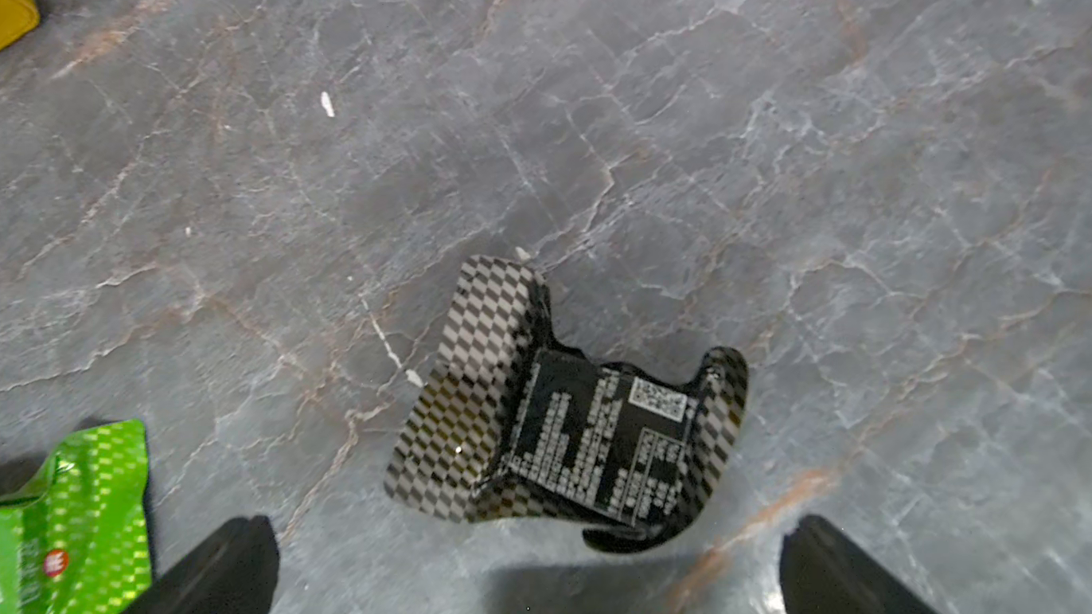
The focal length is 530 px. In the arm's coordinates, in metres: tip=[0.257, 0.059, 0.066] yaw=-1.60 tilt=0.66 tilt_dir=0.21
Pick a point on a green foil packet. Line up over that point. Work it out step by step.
Green foil packet: at (29, 565)
Where the gripper would land: (559, 481)
Gap right in the image ≈ -0.156 m
Gap up in the image ≈ -0.030 m
Image right, in the arm's axes = (cos(yaw), sin(yaw)) = (cos(-1.60), sin(-1.60)) = (-0.029, -1.000)
Image up, in the arm's axes = (-sin(yaw), cos(yaw)) = (1.000, -0.029)
Move = gap right × image right + gap up × image up = -0.156 × (-0.029, -1.000) + (-0.030) × (1.000, -0.029) = (-0.025, 0.157) m
New position = tip + move = (0.257, 0.059) + (-0.025, 0.157) = (0.232, 0.216) m
Length of the move = √((-0.025)² + 0.157²) = 0.159 m
Lined up before moving (within 0.02 m)? 0.159 ≥ 0.02, so no
